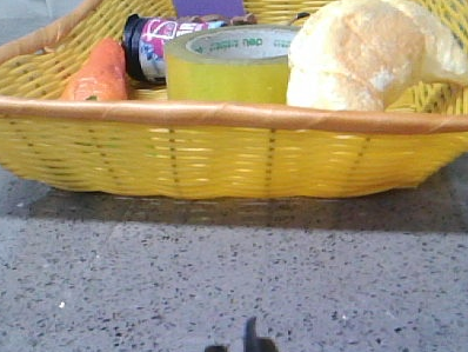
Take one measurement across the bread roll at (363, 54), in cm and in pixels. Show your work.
Actual size: about 8.9 cm
Opposite edges: (289, 54), (466, 54)
Apparent size = 466 - 289 = 177 px
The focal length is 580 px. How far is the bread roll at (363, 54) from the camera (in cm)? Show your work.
Distance from the camera = focal length * actual size / apparent size = 580 * 8.9 / 177 = 29.2 cm
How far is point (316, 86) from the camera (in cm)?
27.6
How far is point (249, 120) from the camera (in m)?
0.250
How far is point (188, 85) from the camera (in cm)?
33.9
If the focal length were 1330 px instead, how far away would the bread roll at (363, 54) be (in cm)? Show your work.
Distance from the camera = focal length * actual size / apparent size = 1330 * 8.9 / 177 = 66.9 cm
